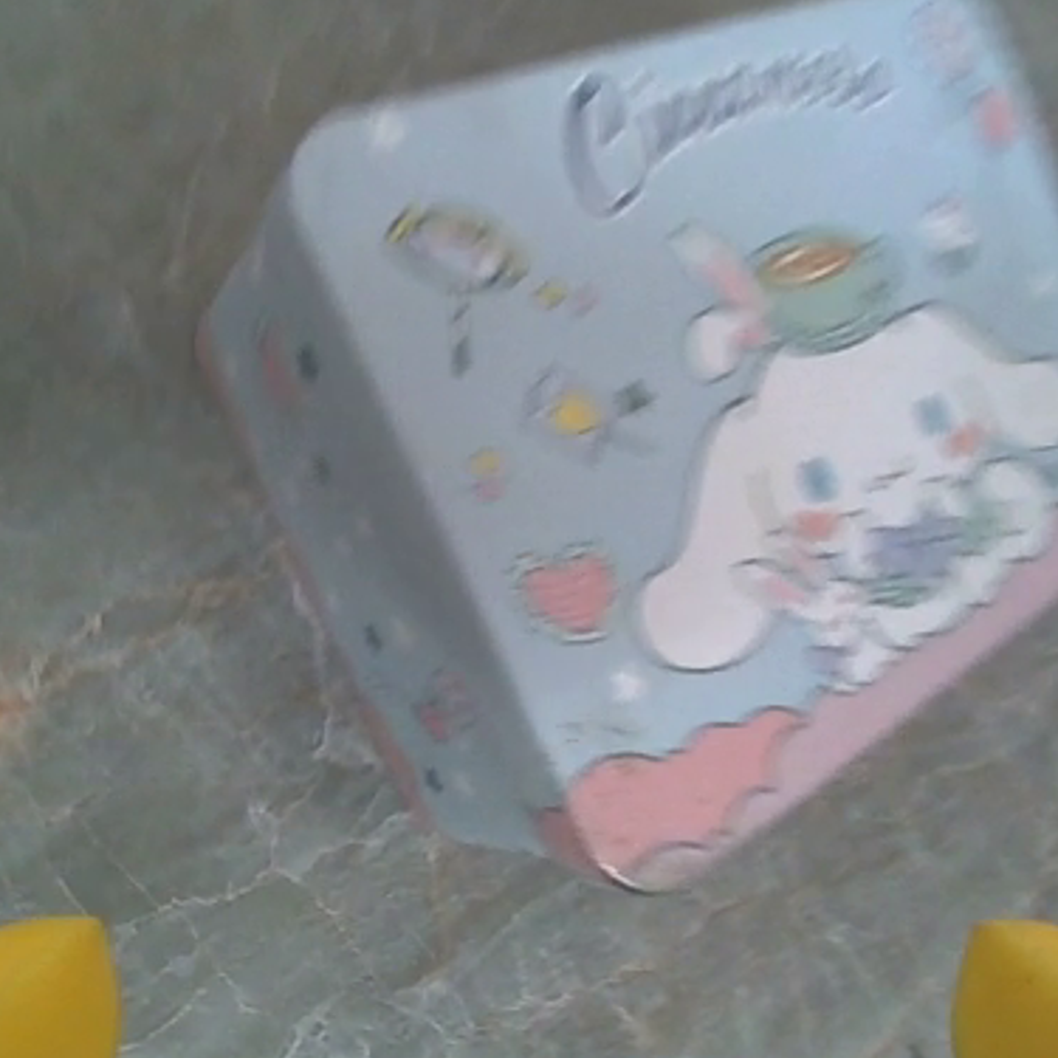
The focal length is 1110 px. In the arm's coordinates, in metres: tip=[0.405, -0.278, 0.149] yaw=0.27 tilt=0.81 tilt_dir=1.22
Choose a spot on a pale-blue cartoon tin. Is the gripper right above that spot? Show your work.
Pale-blue cartoon tin: pixel (760, 421)
Spot straight below the gripper: (169, 858)
Error right in the picture: about 0.079 m
Error up in the picture: about 0.076 m
Picture right, in the arm's axes = (cos(yaw), sin(yaw)) = (cos(0.27), sin(0.27)) = (0.964, 0.267)
Picture up, in the arm's axes = (-sin(yaw), cos(yaw)) = (-0.267, 0.964)
Move = error right * picture right + error up * picture up = 0.079 * (0.964, 0.267) + 0.076 * (-0.267, 0.964) = (0.056, 0.094) m
Target = tip + move = (0.405, -0.278) + (0.056, 0.094) = (0.461, -0.184) m
Distance to move = sqrt(0.056^2 + 0.094^2) = 0.109 m
Lined up (within 0.02 m)? 0.109 >= 0.02, so no
